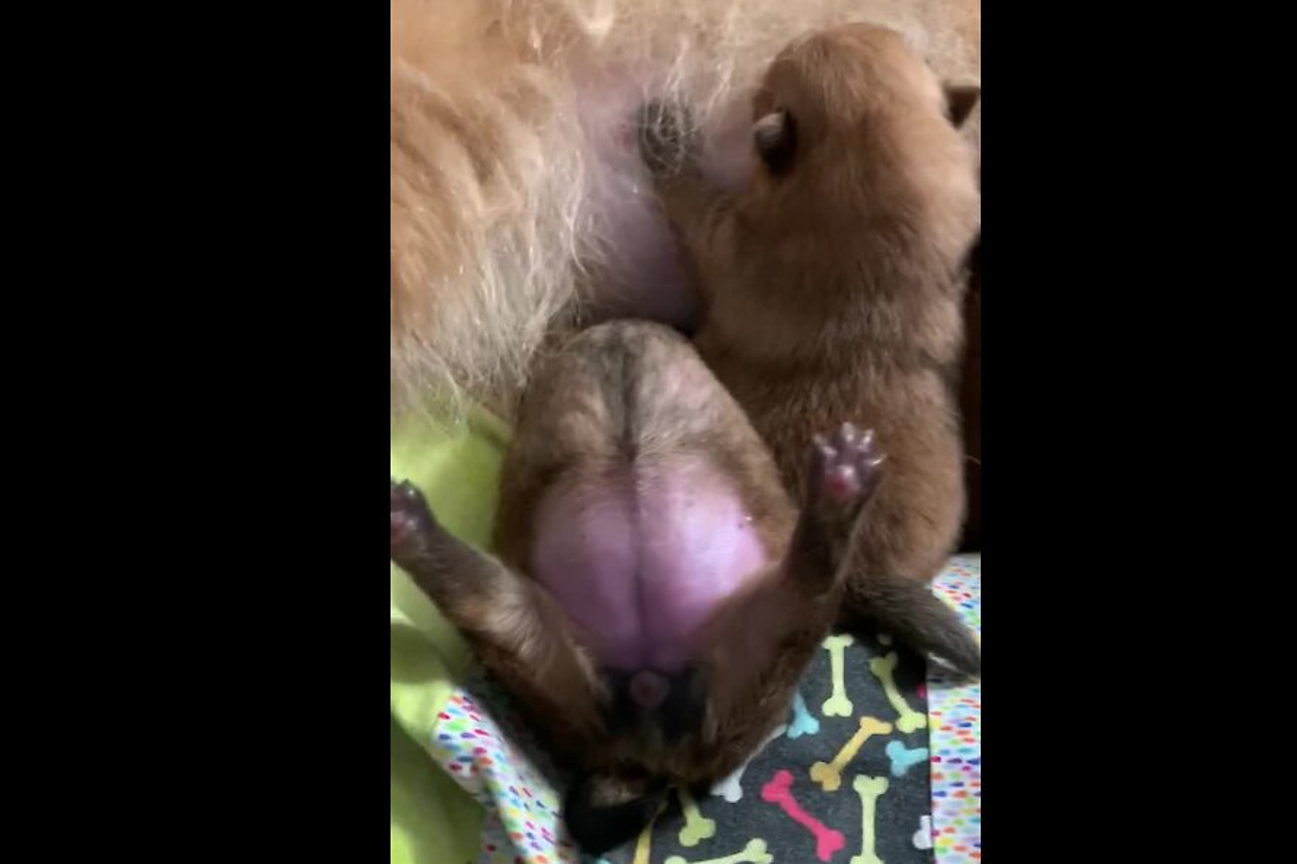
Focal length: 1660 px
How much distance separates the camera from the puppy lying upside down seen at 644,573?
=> Approximately 40.2 cm.
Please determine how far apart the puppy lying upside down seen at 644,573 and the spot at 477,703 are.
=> Straight line: 5.1 cm.
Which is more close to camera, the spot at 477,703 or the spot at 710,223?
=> It's the spot at 477,703.
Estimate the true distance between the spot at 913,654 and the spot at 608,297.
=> They're about 13.4 cm apart.
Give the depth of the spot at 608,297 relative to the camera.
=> It's 47.3 cm away.
